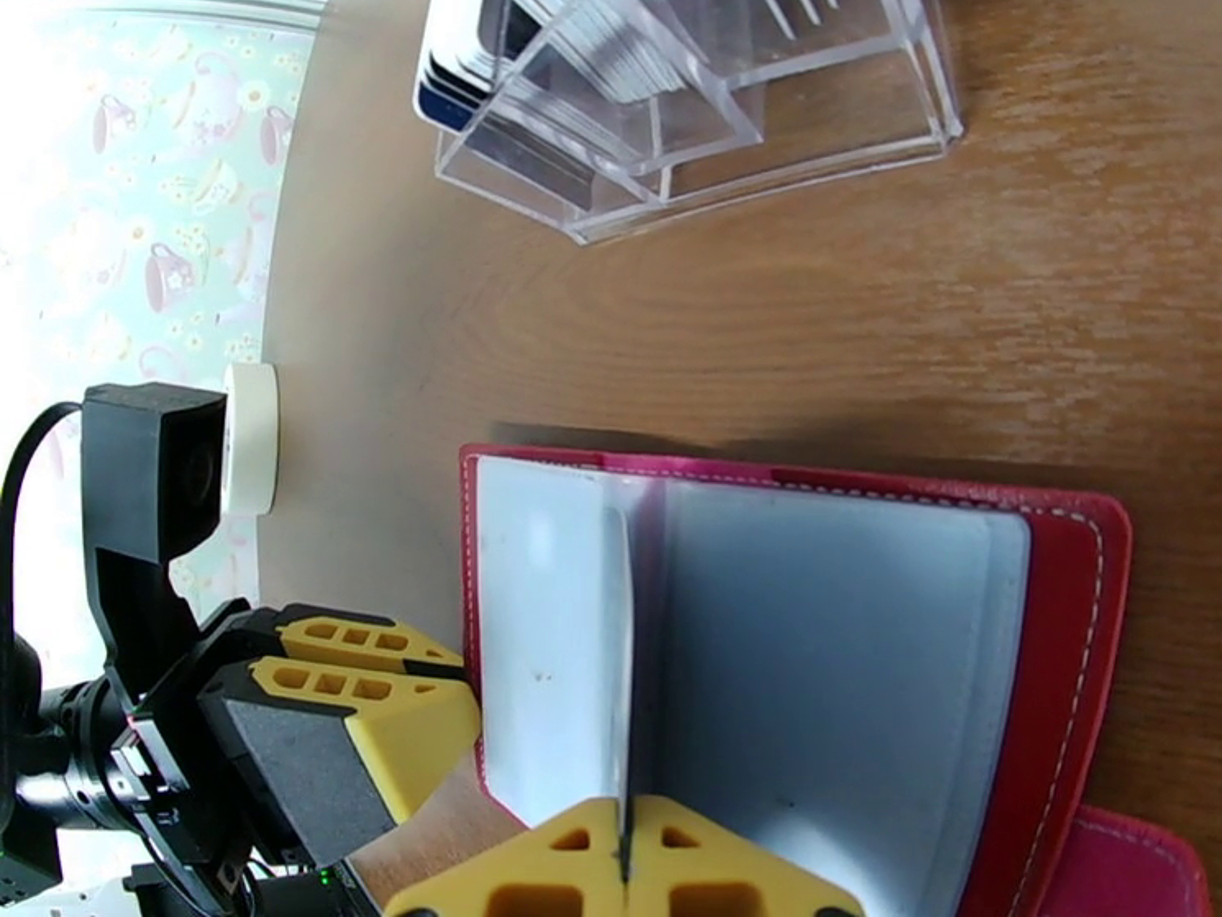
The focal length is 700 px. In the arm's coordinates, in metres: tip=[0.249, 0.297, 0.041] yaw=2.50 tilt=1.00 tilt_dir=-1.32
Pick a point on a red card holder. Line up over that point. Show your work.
Red card holder: at (1050, 857)
Going straight down, the gripper lands at: (759, 769)
Gap right in the image ≈ 0.049 m
Gap up in the image ≈ -0.008 m
Image right, in the arm's axes = (cos(yaw), sin(yaw)) = (cos(2.50), sin(2.50)) = (-0.801, 0.598)
Image up, in the arm's axes = (-sin(yaw), cos(yaw)) = (-0.598, -0.801)
Move = gap right × image right + gap up × image up = 0.049 × (-0.801, 0.598) + (-0.008) × (-0.598, -0.801) = (-0.034, 0.036) m
Target = tip + move = (0.249, 0.297) + (-0.034, 0.036) = (0.215, 0.333) m
Distance to move = √((-0.034)² + 0.036²) = 0.050 m
Lined up before moving (within 0.02 m)? 0.050 ≥ 0.02, so no
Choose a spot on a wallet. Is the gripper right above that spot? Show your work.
Wallet: at (858, 665)
Going straight down, the gripper lands at: (759, 769)
Gap right in the image ≈ 0.018 m
Gap up in the image ≈ 0.020 m
Image right, in the arm's axes = (cos(yaw), sin(yaw)) = (cos(2.50), sin(2.50)) = (-0.801, 0.598)
Image up, in the arm's axes = (-sin(yaw), cos(yaw)) = (-0.598, -0.801)
Move = gap right × image right + gap up × image up = 0.018 × (-0.801, 0.598) + 0.020 × (-0.598, -0.801) = (-0.026, -0.005) m
Target = tip + move = (0.249, 0.297) + (-0.026, -0.005) = (0.223, 0.292) m
Distance to move = √((-0.026)² + (-0.005)²) = 0.026 m
Lined up (within 0.02 m)? 0.026 ≥ 0.02, so no
